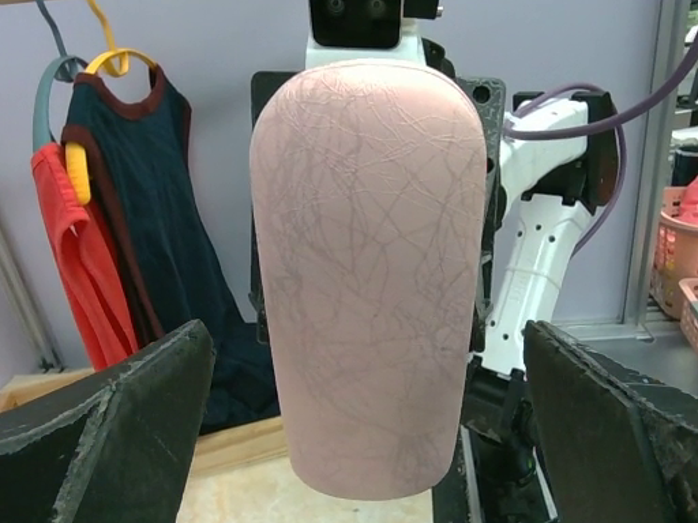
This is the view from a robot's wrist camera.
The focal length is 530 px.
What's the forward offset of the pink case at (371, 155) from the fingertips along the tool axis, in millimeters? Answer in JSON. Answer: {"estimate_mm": 17}
